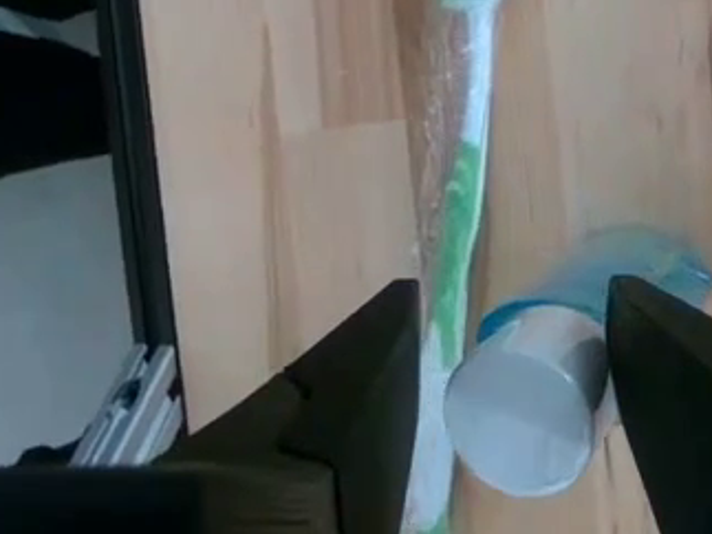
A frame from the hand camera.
Q1. how far is the hand from the small blue bottle @ (545,380) at the finger tips
A1. 0.4 in.

